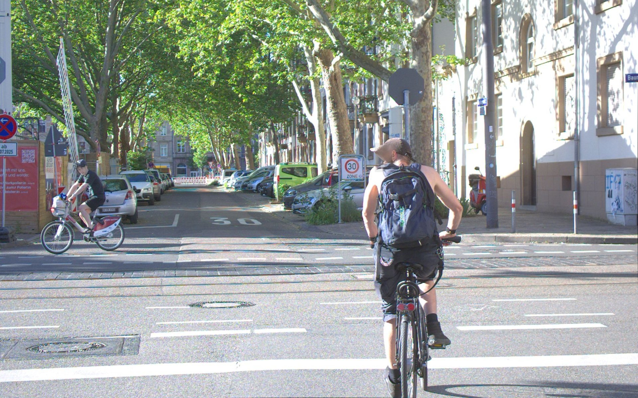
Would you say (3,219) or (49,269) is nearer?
(49,269)

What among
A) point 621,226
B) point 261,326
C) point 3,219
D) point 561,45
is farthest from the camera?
point 561,45

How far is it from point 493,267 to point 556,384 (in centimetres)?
1013

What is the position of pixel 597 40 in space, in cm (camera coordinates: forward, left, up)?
(3040, -749, 411)

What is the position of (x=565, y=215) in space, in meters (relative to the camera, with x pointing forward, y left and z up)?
(31.90, -6.96, -0.57)

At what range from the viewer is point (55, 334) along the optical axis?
36.5 ft

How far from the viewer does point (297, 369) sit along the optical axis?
901 centimetres

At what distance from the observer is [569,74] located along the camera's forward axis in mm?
32744

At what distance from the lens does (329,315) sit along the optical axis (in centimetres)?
1236

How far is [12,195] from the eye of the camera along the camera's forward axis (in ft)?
100

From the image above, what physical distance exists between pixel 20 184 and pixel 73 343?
20.7m

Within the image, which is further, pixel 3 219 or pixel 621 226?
pixel 3 219

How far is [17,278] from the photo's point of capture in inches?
702

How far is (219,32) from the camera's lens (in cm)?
5705

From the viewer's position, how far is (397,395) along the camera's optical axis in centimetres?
717

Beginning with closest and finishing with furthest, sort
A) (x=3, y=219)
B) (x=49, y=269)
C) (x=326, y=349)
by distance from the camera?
(x=326, y=349) → (x=49, y=269) → (x=3, y=219)

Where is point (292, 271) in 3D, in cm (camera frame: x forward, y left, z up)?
(1864, 40, -124)

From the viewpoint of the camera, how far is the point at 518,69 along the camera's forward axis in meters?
37.4

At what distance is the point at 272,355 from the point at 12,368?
214cm

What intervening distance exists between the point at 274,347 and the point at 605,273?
27.8ft

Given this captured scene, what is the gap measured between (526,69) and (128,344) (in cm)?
2803

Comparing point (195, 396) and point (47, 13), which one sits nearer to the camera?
point (195, 396)

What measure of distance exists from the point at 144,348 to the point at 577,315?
481 cm
